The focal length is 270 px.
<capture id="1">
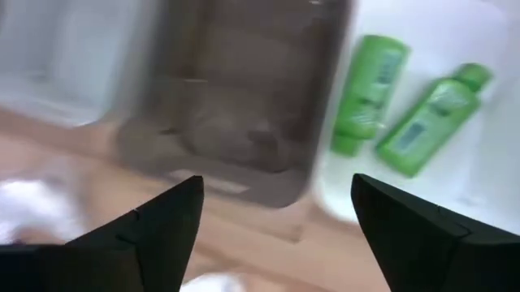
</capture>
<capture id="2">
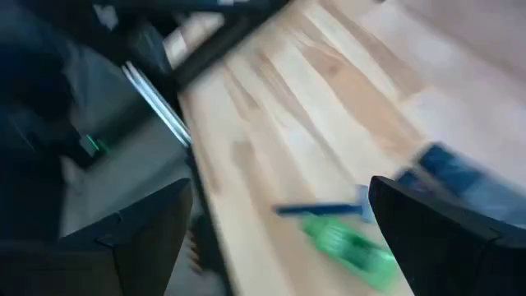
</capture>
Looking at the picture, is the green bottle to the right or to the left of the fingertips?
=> Right.
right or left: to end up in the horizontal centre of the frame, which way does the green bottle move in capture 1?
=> Left.
